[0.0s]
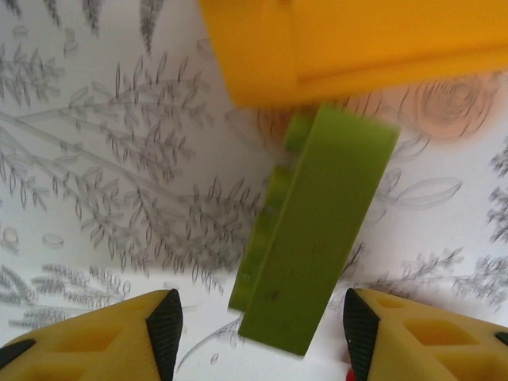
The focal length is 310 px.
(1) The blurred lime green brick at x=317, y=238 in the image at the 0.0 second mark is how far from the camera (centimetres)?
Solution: Approximately 7.5 centimetres
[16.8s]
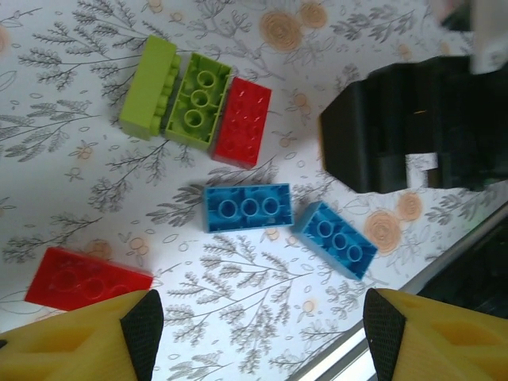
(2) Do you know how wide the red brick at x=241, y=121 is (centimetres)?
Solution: Approximately 3.4 centimetres
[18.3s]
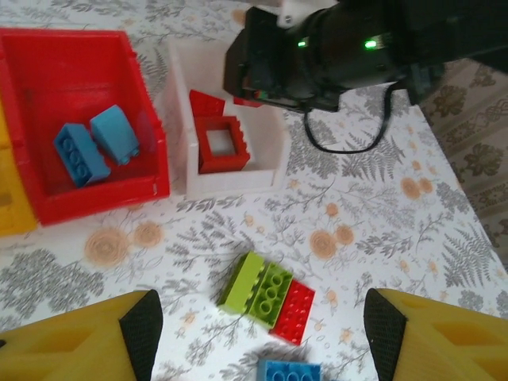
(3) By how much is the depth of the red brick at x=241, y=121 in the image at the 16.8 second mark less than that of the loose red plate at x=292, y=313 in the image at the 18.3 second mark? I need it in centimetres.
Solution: 10.5 centimetres
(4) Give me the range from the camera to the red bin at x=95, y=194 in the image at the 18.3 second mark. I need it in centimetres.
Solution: Approximately 28.8 centimetres
